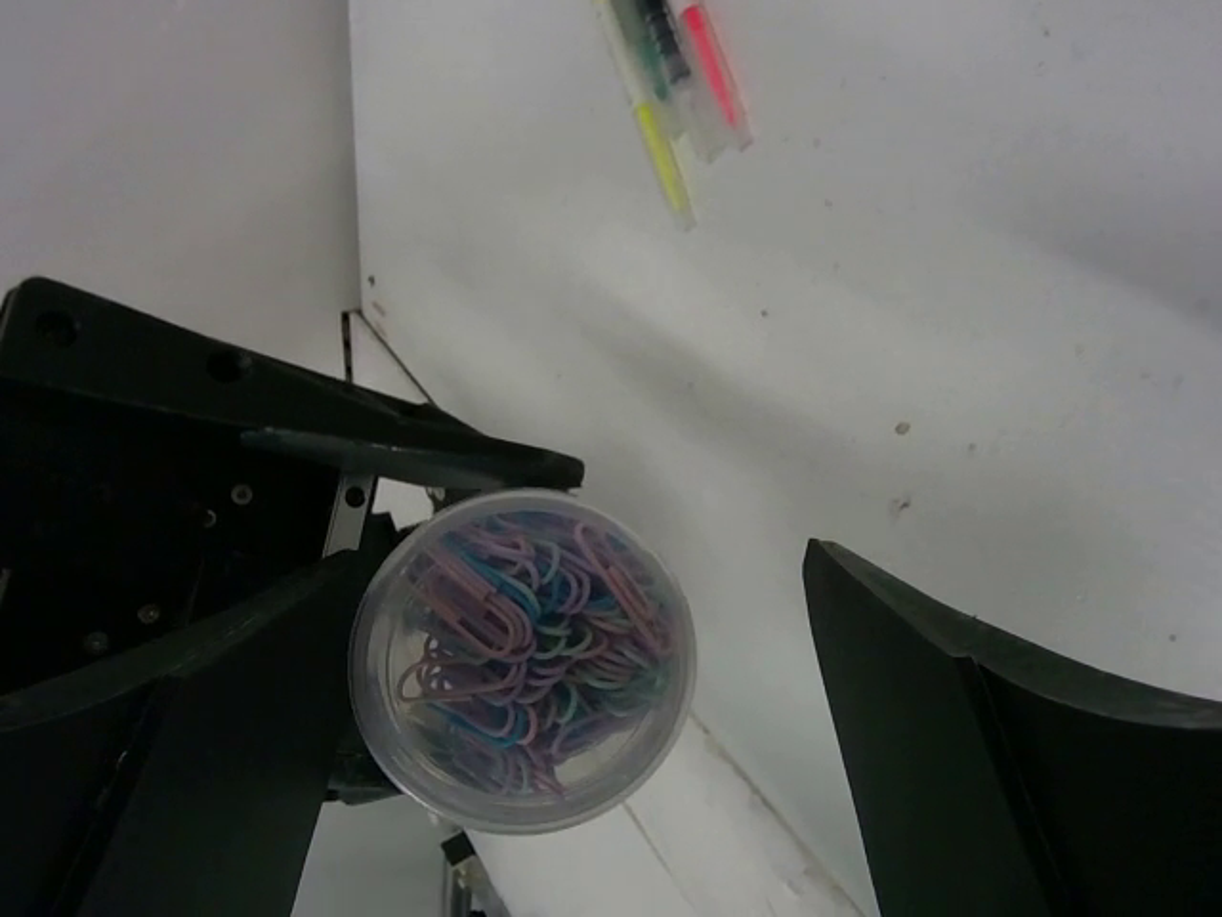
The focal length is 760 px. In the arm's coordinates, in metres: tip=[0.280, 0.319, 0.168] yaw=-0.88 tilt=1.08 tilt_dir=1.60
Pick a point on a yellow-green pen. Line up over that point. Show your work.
Yellow-green pen: pixel (646, 113)
Where the gripper would land: (987, 443)
Gap right in the picture ≈ -0.152 m
Gap up in the picture ≈ 0.108 m
Picture right, in the arm's axes = (cos(yaw), sin(yaw)) = (cos(-0.88), sin(-0.88)) = (0.637, -0.771)
Picture up, in the arm's axes = (-sin(yaw), cos(yaw)) = (0.771, 0.637)
Move = gap right · picture right + gap up · picture up = -0.152 · (0.637, -0.771) + 0.108 · (0.771, 0.637) = (-0.014, 0.186) m
New position = tip + move = (0.280, 0.319) + (-0.014, 0.186) = (0.266, 0.505) m
Length of the move = √((-0.014)² + 0.186²) = 0.187 m
Lined up to begin with (within 0.02 m)? 0.187 ≥ 0.02, so no
